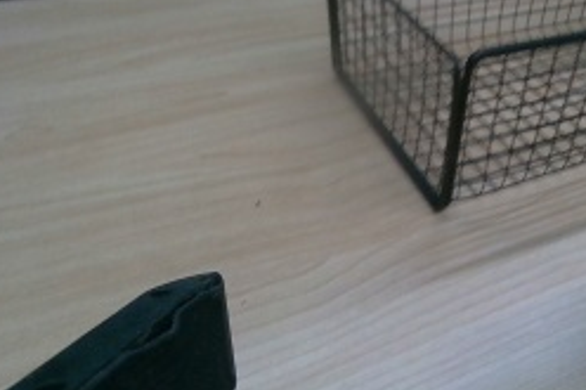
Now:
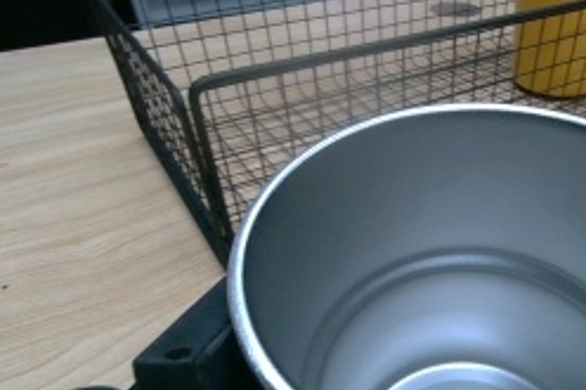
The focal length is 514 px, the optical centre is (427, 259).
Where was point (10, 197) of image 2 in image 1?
[238, 124]
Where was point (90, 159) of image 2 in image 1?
[295, 95]
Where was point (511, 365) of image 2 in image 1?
out of view
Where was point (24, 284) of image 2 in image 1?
[273, 203]
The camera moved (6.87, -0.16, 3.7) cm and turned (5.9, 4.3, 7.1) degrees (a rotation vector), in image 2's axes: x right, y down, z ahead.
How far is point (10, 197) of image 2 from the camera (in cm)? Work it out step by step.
Match in image 1: (238, 124)
Lens distortion: small
Without the rotation = (238, 124) rotated by (-5.9, -4.3, -7.1) degrees = (185, 203)
Disparity in x = 185 − 10 = 175 px
Pixels from centre = 185 − 427 = -242 px
Depth = (focal length × move right − pixels from centre × move ahead) ÷ disparity = (514 × 6.87 − (-242) × 3.7) ÷ 175 = (3531.18 − (-895.4)) ÷ 175 = 4426.58 ÷ 175 = 25.3 cm
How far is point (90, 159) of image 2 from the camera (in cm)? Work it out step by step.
Match in image 1: (295, 95)
Lens distortion: small
Without the rotation = (295, 95) rotated by (-5.9, -4.3, -7.1) degrees = (241, 168)
Disparity in x = 241 − 90 = 151 px
Pixels from centre = 241 − 427 = -186 px
Depth = (focal length × move right − pixels from centre × move ahead) ÷ disparity = (514 × 6.87 − (-186) × 3.7) ÷ 151 = (3531.18 − (-688.2)) ÷ 151 = 4219.38 ÷ 151 = 27.9 cm
